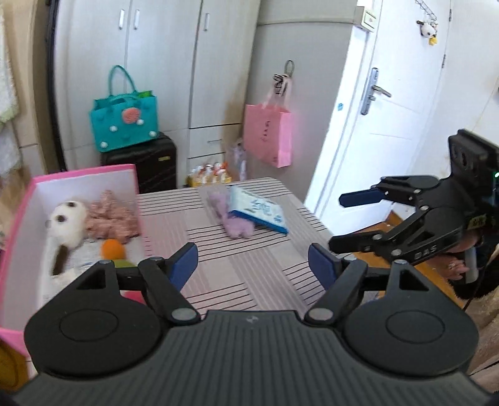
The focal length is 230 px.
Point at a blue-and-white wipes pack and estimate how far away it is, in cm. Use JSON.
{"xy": [246, 205], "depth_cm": 43.3}
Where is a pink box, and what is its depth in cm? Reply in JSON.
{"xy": [90, 181], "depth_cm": 33.6}
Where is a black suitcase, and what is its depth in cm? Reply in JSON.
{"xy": [155, 158], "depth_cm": 96.6}
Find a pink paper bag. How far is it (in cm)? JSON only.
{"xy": [267, 134], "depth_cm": 108.9}
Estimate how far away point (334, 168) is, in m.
1.007
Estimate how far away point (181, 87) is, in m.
1.066
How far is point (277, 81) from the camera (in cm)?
100.5
